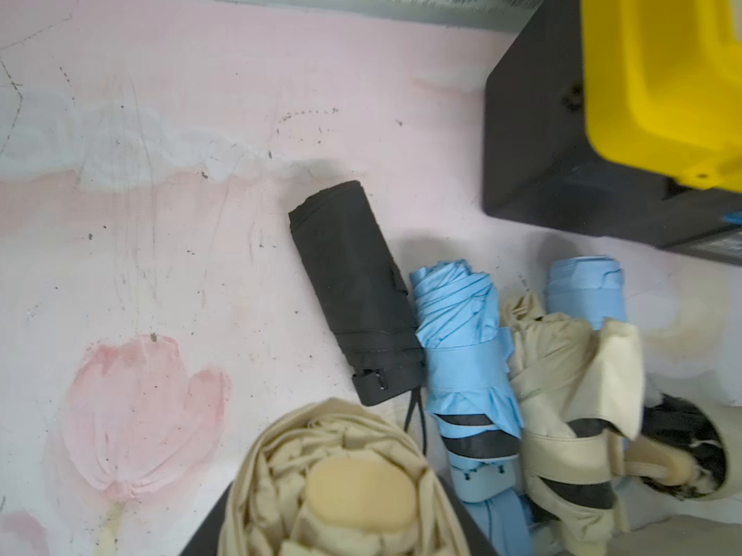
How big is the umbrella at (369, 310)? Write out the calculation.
Real span ≈ 15.2 cm
Opposite edges: (319, 192), (404, 392)
Span in the image = √((404 − 319)² + (392 − 192)²) = 217 px
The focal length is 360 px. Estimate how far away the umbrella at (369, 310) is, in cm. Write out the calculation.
Depth = focal length × real span ÷ span in the image = 360 × 15.2 ÷ 217 = 25.2 cm
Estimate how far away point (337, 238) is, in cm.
26.2
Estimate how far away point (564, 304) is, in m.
0.311
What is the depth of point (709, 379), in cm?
36.4
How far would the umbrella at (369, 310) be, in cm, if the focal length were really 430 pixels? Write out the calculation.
Depth = focal length × real span ÷ span in the image = 430 × 15.2 ÷ 217 = 30.1 cm
